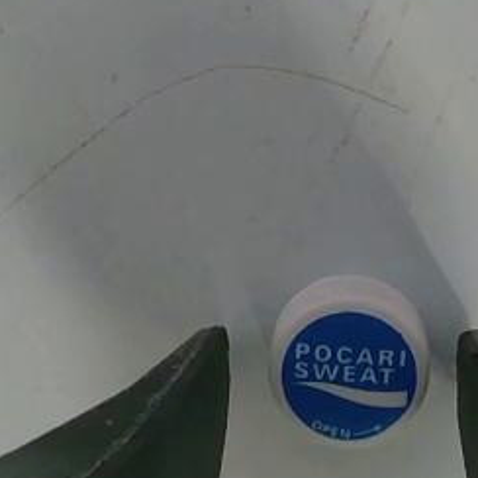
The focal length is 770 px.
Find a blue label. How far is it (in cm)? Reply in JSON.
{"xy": [349, 369], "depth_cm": 13.5}
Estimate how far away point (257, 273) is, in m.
0.147
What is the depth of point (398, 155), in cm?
14.2
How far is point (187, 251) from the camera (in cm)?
14.7
